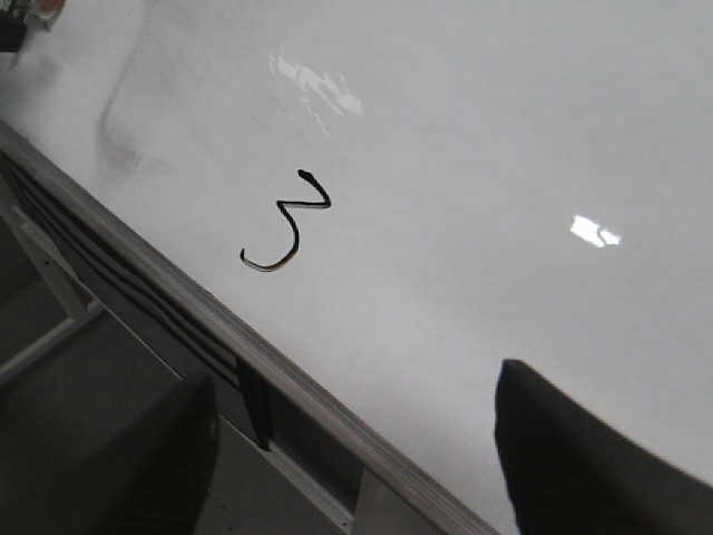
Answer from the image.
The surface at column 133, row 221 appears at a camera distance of 381 mm.
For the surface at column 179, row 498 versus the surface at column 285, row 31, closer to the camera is the surface at column 179, row 498.
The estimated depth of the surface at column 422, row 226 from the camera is 280 mm.
